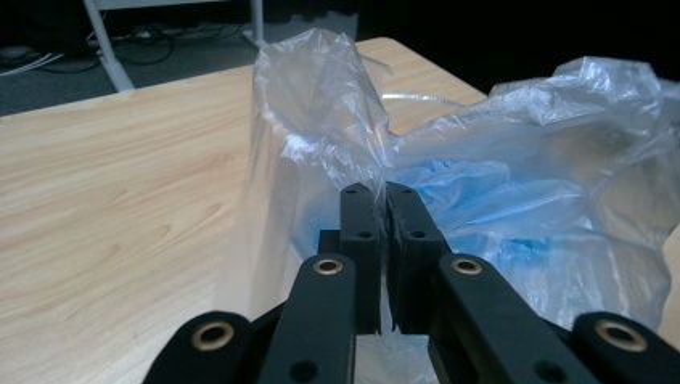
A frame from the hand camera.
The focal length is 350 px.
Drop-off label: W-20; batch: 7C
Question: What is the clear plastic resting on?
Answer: The clear plastic is resting on a light wooden table.

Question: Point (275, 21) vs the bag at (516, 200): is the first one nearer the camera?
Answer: no

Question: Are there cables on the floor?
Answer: Yes, there are some cables on the floor in the background.

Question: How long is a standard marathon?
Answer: A standard marathon is about 42.2 kilometres long.

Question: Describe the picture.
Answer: A black gripper is at a crumpled clear plastic bag with something blue showing through it, on a light wood-grain table.

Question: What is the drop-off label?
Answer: W-20

